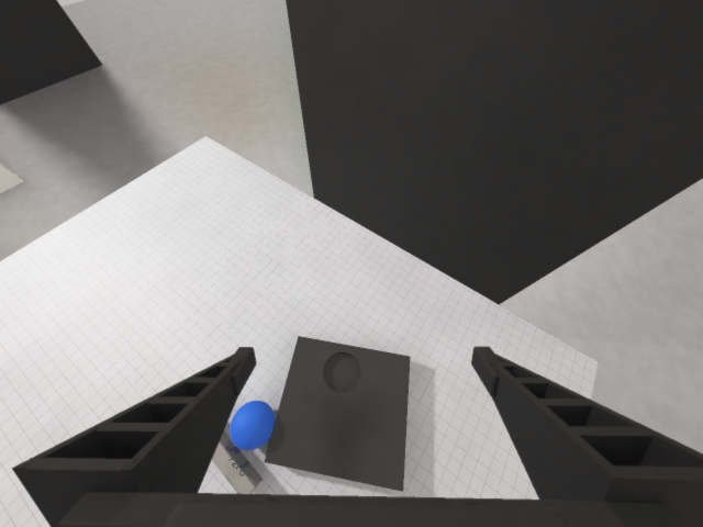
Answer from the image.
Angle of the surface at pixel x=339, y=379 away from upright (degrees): 90°
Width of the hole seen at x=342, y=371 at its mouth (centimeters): 4 cm
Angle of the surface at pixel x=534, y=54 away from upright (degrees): 0°
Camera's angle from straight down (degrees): 29°
